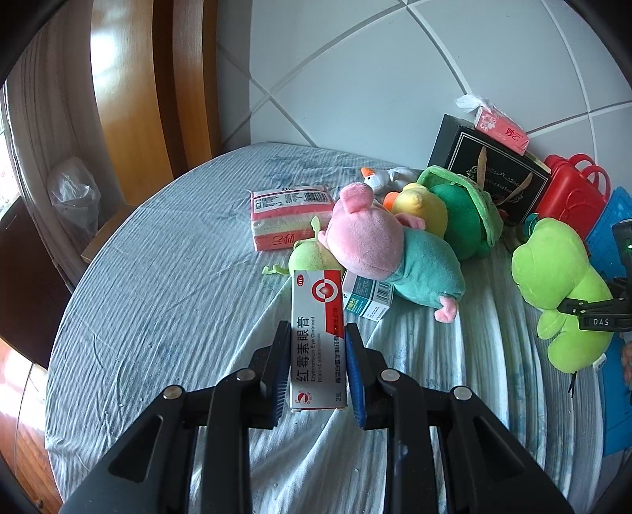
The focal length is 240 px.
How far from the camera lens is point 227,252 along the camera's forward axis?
1.089 ft

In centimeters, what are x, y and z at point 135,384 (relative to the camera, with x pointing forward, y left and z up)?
(19.6, 20.4, -13.2)

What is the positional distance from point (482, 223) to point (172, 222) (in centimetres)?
50.7

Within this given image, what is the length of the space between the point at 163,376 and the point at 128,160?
70.7 cm

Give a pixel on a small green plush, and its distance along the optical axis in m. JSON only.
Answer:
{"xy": [308, 256], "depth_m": 0.275}

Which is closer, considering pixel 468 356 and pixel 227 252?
pixel 468 356

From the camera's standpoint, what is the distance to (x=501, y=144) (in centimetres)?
33.8

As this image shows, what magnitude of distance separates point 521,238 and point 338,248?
0.415m

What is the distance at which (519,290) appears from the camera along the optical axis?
333 mm

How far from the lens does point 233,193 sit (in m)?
0.426

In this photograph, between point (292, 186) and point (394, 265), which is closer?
point (394, 265)

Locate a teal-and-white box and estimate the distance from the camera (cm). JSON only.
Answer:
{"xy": [367, 296], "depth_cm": 26.0}

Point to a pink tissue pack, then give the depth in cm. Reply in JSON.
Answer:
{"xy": [288, 213], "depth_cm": 30.7}

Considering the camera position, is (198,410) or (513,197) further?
(513,197)

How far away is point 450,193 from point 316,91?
0.417 metres

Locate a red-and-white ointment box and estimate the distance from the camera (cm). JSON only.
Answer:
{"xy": [318, 340], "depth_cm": 11.0}

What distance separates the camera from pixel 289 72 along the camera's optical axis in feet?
1.485

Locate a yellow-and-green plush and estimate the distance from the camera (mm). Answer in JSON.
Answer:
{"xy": [449, 203], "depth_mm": 306}

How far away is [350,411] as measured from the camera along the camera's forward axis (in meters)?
0.209

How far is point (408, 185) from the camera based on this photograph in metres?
0.351

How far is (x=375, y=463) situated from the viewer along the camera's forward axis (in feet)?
0.578

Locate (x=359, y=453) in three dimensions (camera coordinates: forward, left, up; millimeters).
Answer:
(183, -42, -180)

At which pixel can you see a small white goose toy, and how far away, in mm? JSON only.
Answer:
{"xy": [383, 175], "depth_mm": 430}
